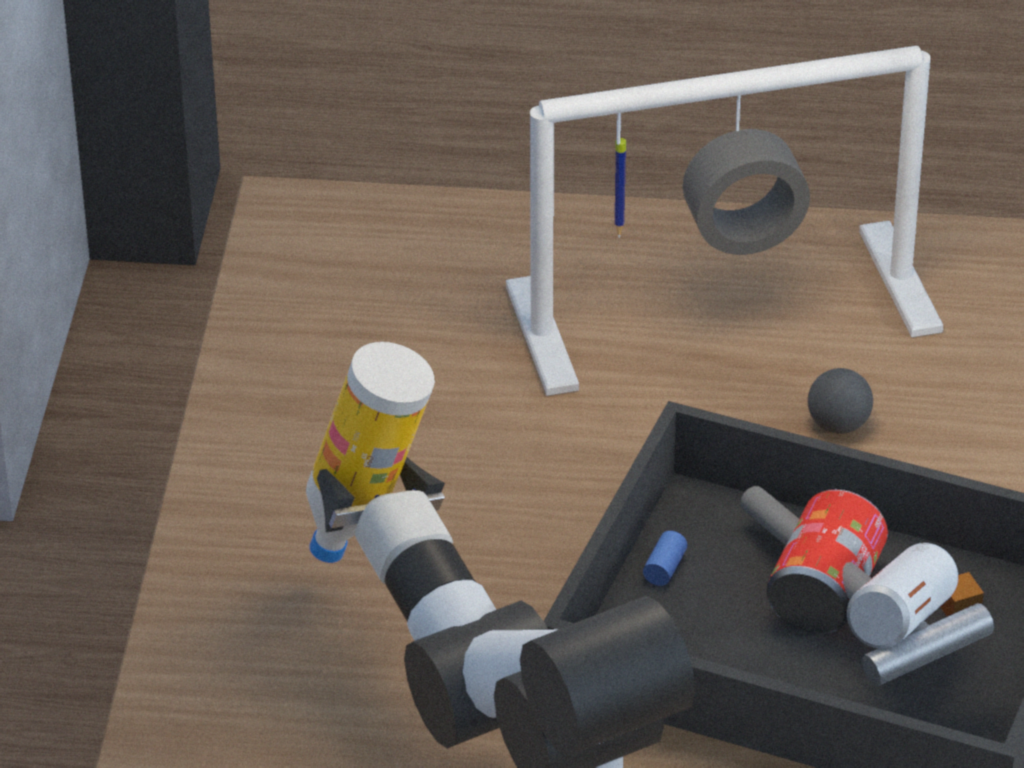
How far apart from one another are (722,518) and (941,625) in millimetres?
295

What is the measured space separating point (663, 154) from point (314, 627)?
1689 millimetres

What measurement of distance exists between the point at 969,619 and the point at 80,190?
176.5 cm

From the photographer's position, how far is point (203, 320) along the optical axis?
444.3 centimetres

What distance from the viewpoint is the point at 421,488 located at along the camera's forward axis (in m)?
3.040

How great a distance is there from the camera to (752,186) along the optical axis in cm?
463.7

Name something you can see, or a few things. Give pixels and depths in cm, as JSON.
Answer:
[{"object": "cylinder", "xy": [665, 558], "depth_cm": 313.9}, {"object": "ball", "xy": [840, 400], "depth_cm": 325.9}]

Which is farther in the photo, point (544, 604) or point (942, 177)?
point (942, 177)

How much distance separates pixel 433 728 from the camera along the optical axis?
115.01 inches

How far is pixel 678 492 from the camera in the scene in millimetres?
3236

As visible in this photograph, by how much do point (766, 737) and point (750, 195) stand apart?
171.8 cm

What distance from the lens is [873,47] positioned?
486.3 cm

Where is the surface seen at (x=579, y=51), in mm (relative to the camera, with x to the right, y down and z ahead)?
(89, -439, 4859)

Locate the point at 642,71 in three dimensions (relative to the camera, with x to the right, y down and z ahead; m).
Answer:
(0.171, -0.409, 4.824)

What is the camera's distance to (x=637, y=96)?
3235mm

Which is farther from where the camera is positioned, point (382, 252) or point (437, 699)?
point (382, 252)

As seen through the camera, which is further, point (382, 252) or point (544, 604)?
point (382, 252)

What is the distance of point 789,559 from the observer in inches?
121.01
